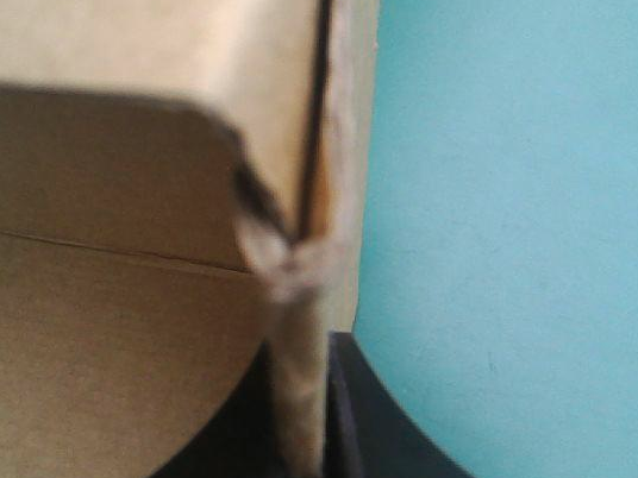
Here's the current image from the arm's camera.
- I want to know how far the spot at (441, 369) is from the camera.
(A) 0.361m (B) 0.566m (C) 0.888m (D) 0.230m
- (D)
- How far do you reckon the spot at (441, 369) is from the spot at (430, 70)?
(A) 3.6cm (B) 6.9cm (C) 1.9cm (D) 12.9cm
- (D)
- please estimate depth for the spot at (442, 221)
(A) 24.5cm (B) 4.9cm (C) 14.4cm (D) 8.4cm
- (A)
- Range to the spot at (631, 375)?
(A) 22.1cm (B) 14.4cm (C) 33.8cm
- (A)
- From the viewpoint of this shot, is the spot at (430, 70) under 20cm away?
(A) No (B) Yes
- (A)
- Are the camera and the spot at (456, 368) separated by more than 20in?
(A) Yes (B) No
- (B)
